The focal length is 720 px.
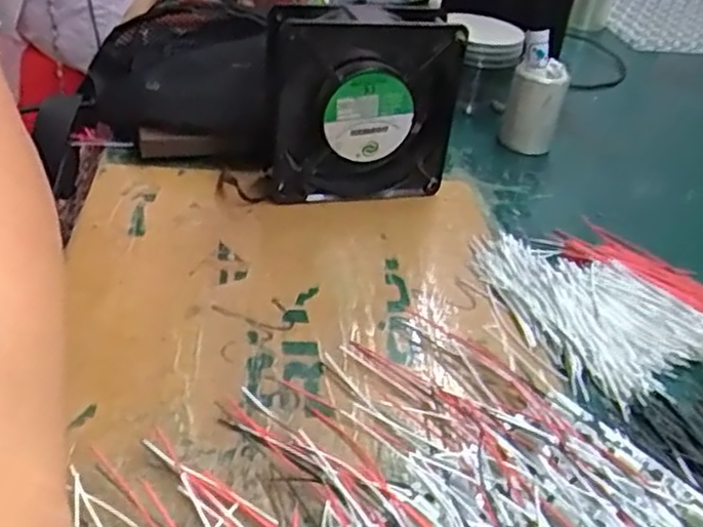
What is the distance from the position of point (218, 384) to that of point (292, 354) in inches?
1.66

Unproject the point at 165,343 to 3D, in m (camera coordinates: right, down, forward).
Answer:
(-0.092, 0.040, 0.356)

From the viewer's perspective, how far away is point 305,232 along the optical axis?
0.453 m

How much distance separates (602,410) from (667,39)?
634 mm

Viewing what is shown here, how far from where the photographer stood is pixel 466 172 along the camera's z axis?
0.542 meters

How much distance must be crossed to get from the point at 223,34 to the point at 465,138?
0.698 ft

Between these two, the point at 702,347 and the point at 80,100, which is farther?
the point at 80,100

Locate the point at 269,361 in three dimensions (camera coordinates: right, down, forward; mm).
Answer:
(-41, 48, 353)

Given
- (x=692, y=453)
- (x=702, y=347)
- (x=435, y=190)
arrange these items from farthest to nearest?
1. (x=435, y=190)
2. (x=702, y=347)
3. (x=692, y=453)

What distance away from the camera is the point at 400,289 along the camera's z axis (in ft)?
1.351

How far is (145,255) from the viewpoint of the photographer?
421 millimetres

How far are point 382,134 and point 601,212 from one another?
0.536 feet

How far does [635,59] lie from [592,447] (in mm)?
588

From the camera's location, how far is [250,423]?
31.9 cm

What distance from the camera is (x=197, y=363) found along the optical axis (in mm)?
346

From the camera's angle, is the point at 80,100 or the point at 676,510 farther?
the point at 80,100

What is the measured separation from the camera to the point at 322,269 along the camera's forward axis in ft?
1.384

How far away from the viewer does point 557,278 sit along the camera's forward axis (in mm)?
416

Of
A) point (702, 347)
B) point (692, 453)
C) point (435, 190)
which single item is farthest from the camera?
point (435, 190)

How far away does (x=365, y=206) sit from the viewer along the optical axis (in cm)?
48.0

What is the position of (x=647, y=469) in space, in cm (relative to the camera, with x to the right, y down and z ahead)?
(12.9, 9.0, 31.4)

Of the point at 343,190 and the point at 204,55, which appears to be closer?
the point at 343,190

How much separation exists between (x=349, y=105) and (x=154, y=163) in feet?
0.491
